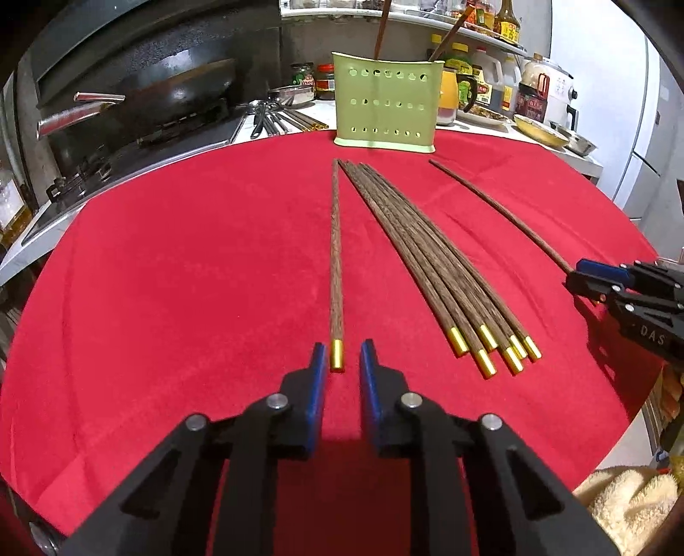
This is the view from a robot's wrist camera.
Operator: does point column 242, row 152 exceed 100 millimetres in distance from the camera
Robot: yes
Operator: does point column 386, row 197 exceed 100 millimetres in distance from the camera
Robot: yes
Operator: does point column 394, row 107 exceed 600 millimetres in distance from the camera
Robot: no
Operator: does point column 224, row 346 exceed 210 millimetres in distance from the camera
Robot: no
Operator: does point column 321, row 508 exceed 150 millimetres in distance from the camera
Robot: no
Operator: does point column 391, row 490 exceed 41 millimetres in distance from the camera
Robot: yes
